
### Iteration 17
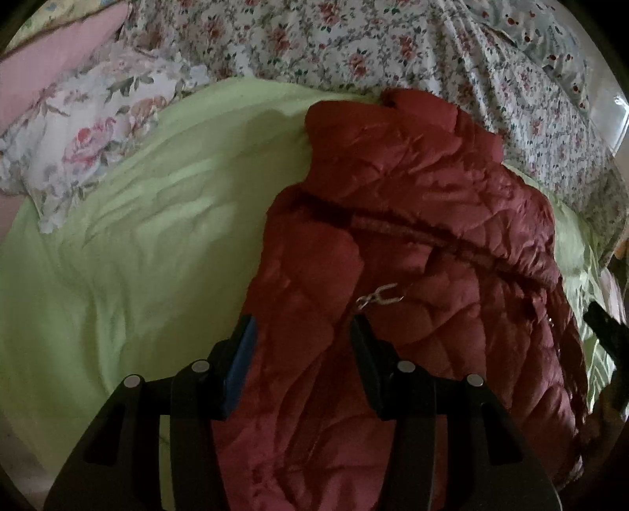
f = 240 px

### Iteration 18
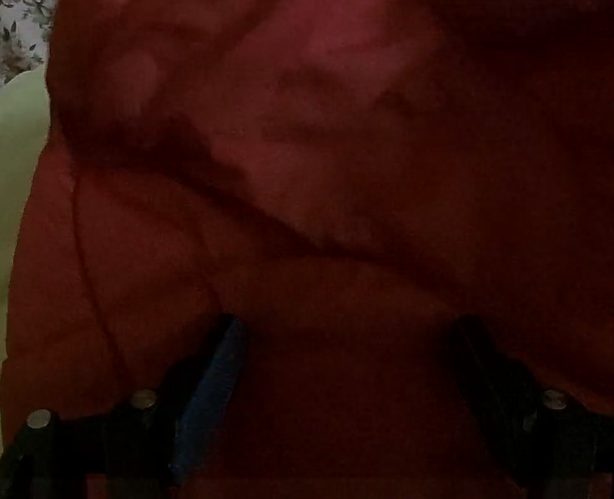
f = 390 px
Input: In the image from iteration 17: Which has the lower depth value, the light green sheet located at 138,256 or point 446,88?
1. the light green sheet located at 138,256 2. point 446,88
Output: 1
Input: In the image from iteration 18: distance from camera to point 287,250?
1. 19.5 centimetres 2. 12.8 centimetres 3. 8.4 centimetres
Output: 2
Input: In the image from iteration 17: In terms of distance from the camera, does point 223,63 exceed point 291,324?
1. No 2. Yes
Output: 2
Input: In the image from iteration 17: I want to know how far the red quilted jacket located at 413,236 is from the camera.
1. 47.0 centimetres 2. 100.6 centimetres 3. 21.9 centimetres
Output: 3
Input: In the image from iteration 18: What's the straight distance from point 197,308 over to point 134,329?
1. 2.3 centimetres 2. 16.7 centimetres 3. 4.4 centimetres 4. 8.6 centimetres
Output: 1
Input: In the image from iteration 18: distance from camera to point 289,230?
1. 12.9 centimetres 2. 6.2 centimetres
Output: 1
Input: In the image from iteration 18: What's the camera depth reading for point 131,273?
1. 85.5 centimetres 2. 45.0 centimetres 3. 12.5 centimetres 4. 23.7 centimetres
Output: 3
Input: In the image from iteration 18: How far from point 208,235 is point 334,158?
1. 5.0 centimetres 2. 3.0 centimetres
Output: 1
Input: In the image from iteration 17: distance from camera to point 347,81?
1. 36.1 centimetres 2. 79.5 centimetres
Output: 1
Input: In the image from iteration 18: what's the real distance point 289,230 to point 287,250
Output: 0.6 centimetres
